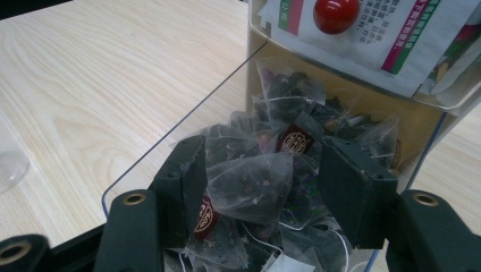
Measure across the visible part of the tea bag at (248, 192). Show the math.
Real size ≈ 3.4 cm
Edges: (247, 222), (251, 156)
Apparent size = √((251 - 247)² + (222 - 156)²) = 66 px
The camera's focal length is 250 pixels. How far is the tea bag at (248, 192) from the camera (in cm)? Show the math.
Depth = focal length × real size / apparent size = 250 × 3.4 / 66 = 12.9 cm
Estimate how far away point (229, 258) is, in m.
0.118
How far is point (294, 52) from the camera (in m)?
0.137
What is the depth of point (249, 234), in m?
0.129
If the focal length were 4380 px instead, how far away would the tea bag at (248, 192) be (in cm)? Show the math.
Depth = focal length × real size / apparent size = 4380 × 3.4 / 66 = 225.6 cm
